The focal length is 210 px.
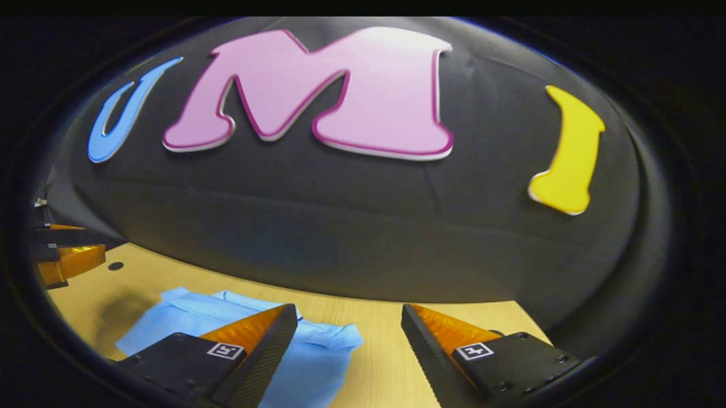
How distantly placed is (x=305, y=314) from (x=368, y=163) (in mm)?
316

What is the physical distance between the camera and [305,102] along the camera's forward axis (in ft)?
0.637

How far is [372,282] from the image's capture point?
34.8 cm

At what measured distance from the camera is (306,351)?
21.0cm

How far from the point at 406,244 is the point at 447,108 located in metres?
0.230

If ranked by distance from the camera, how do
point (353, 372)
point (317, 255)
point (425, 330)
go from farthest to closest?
point (317, 255), point (353, 372), point (425, 330)

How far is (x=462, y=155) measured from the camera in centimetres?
22.4

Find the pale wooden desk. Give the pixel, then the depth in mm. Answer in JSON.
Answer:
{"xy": [382, 374], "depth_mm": 188}

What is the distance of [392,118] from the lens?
20.6 centimetres

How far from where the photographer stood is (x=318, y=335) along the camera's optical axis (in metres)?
0.248

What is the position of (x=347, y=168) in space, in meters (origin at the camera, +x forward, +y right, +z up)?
(0.241, -0.018, 0.048)

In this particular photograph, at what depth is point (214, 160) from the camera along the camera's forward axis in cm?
22.6

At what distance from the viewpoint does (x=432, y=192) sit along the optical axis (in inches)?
10.00

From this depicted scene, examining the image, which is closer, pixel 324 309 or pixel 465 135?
pixel 465 135

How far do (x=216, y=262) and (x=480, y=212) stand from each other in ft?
1.724

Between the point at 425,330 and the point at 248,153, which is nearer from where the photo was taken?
the point at 425,330

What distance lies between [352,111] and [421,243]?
0.754 feet

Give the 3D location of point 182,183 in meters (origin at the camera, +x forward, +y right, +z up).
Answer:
(0.241, -0.311, 0.061)
